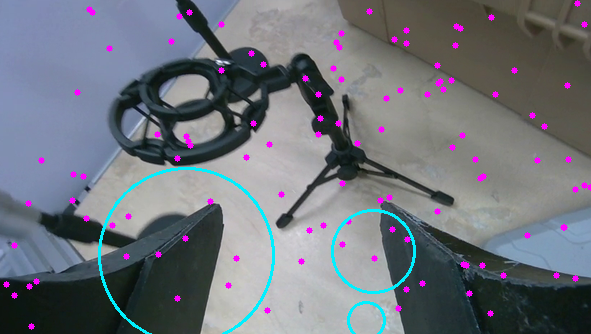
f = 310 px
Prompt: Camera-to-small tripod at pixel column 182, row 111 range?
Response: 0.183 m.

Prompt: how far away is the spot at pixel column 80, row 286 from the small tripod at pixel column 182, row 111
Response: 0.141 m.

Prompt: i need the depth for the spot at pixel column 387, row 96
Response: 0.415 m.

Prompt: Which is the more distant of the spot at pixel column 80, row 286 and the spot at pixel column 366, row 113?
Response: The spot at pixel column 366, row 113.

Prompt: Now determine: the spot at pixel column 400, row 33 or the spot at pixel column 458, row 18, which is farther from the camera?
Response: The spot at pixel column 400, row 33.

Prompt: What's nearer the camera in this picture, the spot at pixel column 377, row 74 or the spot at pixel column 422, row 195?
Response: The spot at pixel column 422, row 195.

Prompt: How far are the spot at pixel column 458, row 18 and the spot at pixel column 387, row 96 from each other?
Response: 0.136 m.

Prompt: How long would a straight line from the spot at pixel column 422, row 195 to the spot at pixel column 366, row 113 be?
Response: 0.134 m.

